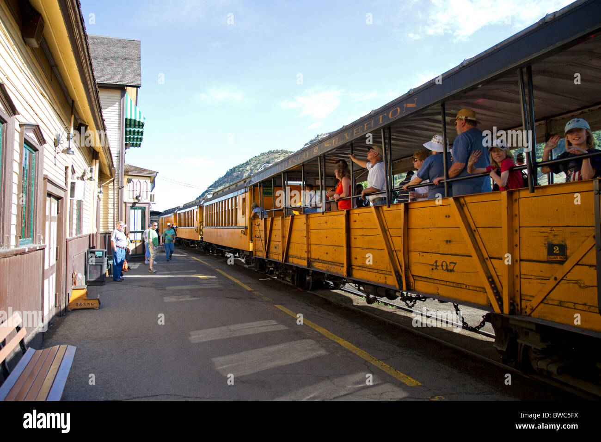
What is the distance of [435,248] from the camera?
14.5ft

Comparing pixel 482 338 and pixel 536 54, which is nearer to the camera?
pixel 536 54

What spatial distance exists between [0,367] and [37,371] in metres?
0.44

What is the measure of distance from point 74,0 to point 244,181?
8799 mm

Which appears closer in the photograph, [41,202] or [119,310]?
[41,202]

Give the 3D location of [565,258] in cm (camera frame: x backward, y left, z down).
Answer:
(-306, -206, 29)

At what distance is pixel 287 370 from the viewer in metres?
4.26

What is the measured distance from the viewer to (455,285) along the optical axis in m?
4.12

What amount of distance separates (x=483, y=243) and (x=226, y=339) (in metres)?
3.51

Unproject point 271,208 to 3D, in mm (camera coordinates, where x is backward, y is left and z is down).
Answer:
(-11734, 875, -379)

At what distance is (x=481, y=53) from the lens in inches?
145

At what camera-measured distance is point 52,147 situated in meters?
6.87

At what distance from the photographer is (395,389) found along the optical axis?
377cm

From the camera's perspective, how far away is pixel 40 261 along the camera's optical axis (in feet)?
18.4

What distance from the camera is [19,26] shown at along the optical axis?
14.7 feet

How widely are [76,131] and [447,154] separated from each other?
27.3 ft

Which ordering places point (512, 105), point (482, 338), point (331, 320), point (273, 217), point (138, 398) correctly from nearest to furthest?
1. point (138, 398)
2. point (512, 105)
3. point (482, 338)
4. point (331, 320)
5. point (273, 217)

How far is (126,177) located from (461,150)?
26.1 meters

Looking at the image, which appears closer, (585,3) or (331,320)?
(585,3)

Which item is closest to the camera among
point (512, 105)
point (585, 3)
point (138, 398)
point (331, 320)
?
point (585, 3)

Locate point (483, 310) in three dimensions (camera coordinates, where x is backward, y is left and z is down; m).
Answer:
(-3.76, -1.75, 0.85)
